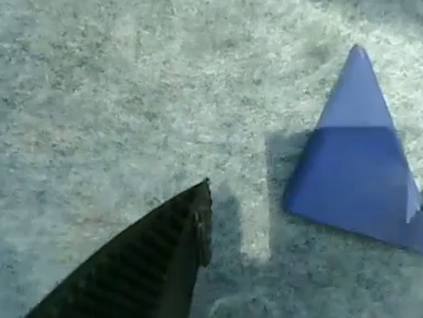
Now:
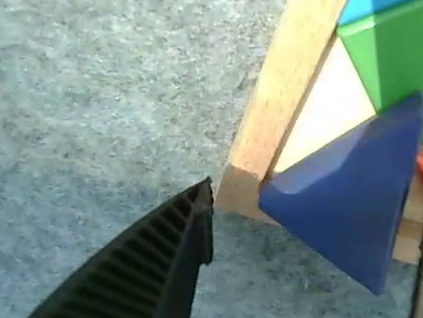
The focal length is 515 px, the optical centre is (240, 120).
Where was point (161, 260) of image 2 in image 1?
on the gripper
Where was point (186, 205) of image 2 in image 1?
on the gripper
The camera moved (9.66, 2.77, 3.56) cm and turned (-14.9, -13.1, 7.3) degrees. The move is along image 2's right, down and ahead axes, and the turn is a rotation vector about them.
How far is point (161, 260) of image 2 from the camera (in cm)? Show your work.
Same point in image 1: it moves with the camera, so can't triangulate
Depth by eye ≈ 10.0 cm
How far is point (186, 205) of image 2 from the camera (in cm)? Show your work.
Same point in image 1: it moves with the camera, so can't triangulate
Depth by eye ≈ 12.0 cm
